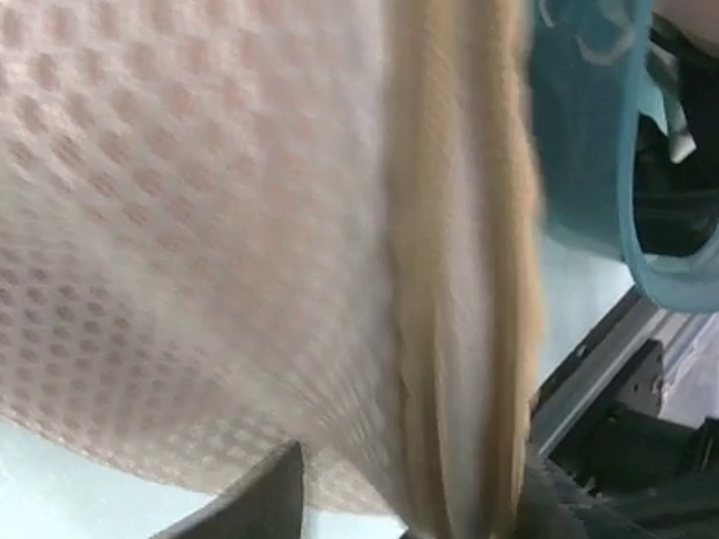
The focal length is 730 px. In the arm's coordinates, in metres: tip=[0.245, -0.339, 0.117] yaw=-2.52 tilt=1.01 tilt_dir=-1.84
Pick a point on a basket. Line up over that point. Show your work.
Basket: pixel (582, 114)
Spot straight below the gripper: (118, 368)
Offset right in the image ≈ 0.190 m
Offset up in the image ≈ 0.073 m
Image right, in the arm's axes = (cos(yaw), sin(yaw)) = (cos(-2.52), sin(-2.52)) = (-0.813, -0.582)
Image up, in the arm's axes = (-sin(yaw), cos(yaw)) = (0.582, -0.813)
Move = offset right × image right + offset up × image up = 0.190 × (-0.813, -0.582) + 0.073 × (0.582, -0.813) = (-0.112, -0.170) m
Goal = tip + move = (0.245, -0.339) + (-0.112, -0.170) = (0.133, -0.509) m
Length of the move = √((-0.112)² + (-0.170)²) = 0.204 m
Lined up to begin with (within 0.02 m)? 0.204 ≥ 0.02, so no
